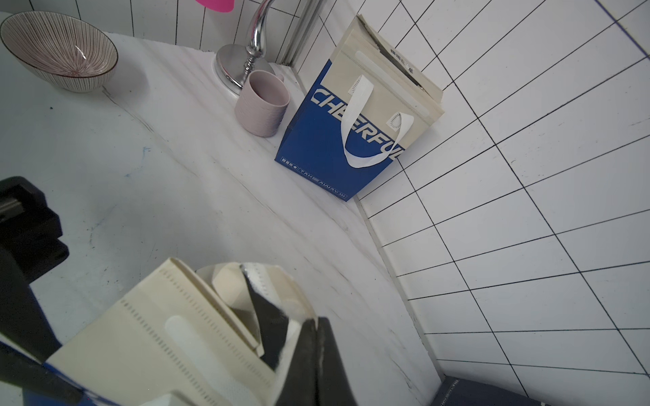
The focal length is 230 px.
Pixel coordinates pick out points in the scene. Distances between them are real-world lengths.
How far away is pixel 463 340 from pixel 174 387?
56.5 cm

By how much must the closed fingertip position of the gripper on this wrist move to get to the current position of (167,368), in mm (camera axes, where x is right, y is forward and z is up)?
(-76, 19, -27)

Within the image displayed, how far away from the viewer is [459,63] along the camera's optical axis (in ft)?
1.331

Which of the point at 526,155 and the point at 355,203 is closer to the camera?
the point at 526,155

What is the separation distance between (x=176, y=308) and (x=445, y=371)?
637 millimetres

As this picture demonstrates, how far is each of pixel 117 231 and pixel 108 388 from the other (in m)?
0.254

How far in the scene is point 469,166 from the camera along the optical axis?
1.383 ft

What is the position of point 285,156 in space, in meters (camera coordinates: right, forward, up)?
(-0.066, 0.485, 0.092)

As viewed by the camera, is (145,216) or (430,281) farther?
(430,281)

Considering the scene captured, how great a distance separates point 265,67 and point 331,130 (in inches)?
11.63

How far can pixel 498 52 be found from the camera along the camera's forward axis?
364 millimetres

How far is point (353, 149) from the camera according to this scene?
438 mm

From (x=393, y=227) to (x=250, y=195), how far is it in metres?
0.352

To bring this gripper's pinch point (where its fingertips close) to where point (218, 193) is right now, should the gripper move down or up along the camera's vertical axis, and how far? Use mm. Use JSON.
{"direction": "up", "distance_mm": 66}

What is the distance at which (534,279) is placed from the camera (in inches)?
14.99

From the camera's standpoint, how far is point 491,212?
0.410 metres

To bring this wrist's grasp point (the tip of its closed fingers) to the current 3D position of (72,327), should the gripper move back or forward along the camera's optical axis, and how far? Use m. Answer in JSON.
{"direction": "forward", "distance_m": 0.158}

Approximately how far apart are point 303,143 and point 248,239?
0.201m

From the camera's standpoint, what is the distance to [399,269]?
1.870 feet

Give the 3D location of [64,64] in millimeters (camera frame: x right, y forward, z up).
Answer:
(-385, 346, 198)

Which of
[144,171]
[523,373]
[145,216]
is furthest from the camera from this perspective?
[523,373]

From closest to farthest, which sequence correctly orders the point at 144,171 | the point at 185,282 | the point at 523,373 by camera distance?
the point at 185,282
the point at 144,171
the point at 523,373

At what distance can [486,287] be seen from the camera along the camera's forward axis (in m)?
0.435

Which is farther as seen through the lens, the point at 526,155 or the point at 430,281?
the point at 430,281

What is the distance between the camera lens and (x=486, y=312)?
44.2 cm

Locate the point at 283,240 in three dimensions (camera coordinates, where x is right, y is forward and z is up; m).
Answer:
(-0.063, 0.437, -0.067)

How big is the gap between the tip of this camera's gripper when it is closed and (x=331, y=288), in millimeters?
373
